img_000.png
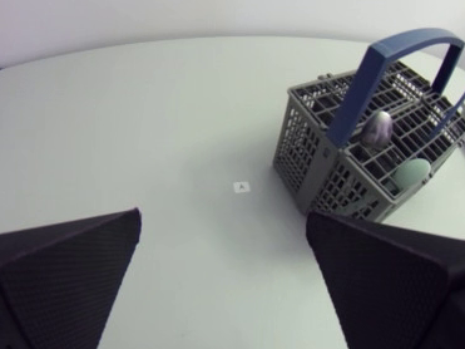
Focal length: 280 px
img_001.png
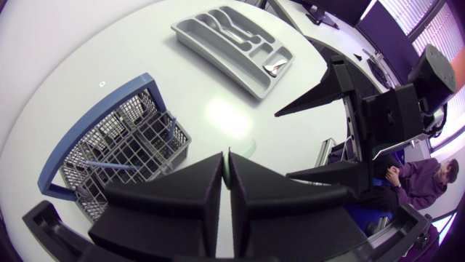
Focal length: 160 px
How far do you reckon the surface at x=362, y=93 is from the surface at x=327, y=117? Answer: I get 1872 millimeters.
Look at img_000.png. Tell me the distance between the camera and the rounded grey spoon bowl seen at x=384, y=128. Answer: Its depth is about 221 millimeters.
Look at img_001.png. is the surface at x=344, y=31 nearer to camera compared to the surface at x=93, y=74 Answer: No
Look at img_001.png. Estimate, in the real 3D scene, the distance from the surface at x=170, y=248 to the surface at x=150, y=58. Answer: Just about 500 millimeters.
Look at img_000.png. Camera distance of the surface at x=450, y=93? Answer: The surface at x=450, y=93 sits about 524 millimeters away.
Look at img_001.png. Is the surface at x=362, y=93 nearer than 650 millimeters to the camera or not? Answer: No
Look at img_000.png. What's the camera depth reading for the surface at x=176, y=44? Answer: 519 millimeters or so.
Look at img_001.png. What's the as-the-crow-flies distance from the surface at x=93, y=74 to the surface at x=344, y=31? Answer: 1802 millimeters
